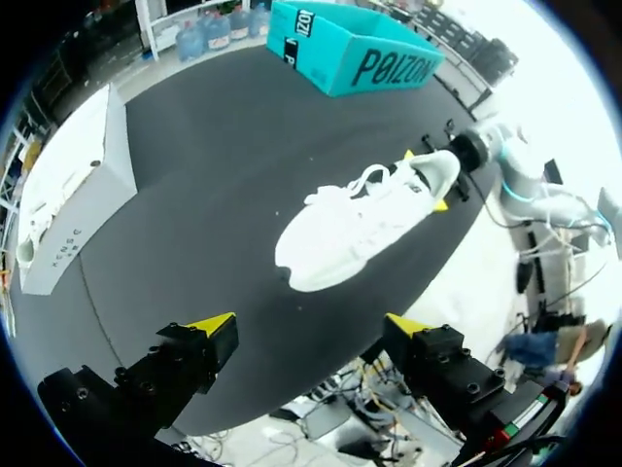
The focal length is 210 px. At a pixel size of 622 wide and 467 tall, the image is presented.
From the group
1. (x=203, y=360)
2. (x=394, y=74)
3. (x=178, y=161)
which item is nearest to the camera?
(x=203, y=360)

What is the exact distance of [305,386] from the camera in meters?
0.238

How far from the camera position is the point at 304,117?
324 millimetres

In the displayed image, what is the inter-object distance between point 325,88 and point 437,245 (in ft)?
1.241

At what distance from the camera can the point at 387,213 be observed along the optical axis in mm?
214

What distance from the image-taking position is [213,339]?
7.6 centimetres

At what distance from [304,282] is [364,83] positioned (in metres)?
0.425

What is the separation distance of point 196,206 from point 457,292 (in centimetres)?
158.7

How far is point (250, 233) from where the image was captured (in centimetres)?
26.5

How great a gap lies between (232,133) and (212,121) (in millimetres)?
55

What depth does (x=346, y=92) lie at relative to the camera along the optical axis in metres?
0.355

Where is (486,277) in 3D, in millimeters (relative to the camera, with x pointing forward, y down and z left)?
(1298, 344, -1540)

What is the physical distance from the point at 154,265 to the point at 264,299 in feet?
0.552

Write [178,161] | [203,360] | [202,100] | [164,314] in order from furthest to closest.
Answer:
[202,100]
[178,161]
[164,314]
[203,360]

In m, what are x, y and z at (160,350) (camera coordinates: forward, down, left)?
(0.054, 0.043, 0.057)

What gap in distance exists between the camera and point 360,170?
0.323m

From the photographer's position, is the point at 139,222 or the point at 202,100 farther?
the point at 202,100

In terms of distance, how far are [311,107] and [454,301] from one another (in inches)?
58.31

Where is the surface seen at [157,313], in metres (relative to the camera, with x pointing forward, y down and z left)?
(0.213, 0.104, 0.214)

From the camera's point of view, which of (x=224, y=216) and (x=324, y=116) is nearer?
(x=224, y=216)

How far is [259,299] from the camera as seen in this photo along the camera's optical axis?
0.251 m

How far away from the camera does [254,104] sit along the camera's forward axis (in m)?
0.309
